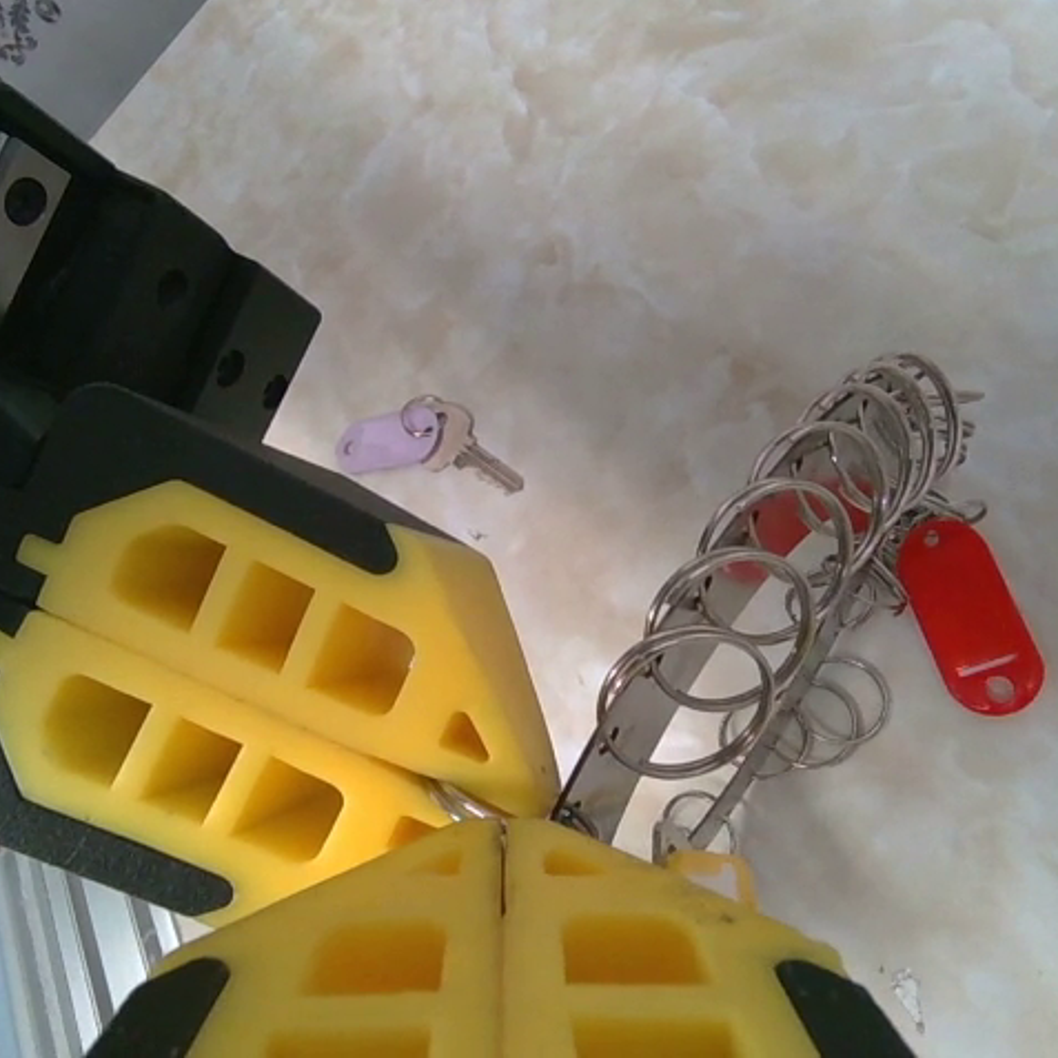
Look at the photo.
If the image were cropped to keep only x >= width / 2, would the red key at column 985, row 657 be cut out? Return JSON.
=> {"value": "no"}
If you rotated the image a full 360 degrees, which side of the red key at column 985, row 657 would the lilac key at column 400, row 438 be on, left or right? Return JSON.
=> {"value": "left"}
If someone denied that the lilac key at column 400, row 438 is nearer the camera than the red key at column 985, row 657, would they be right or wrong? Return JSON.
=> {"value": "right"}
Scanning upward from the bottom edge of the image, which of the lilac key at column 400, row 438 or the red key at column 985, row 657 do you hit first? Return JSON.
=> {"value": "the red key"}
